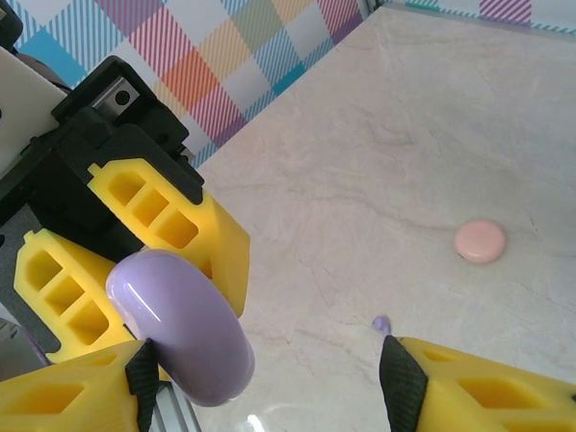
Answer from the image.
Question: How far left or right should I steer the arm to line up with the pink disc?
A) right 23.5 centimetres
B) left 23.5 centimetres
Answer: A

Question: Distance the end effector must still advance to draw level with the pink disc?
A) 61.0 centimetres
B) 88.4 centimetres
C) 42.1 centimetres
D) 29.1 centimetres
Answer: D

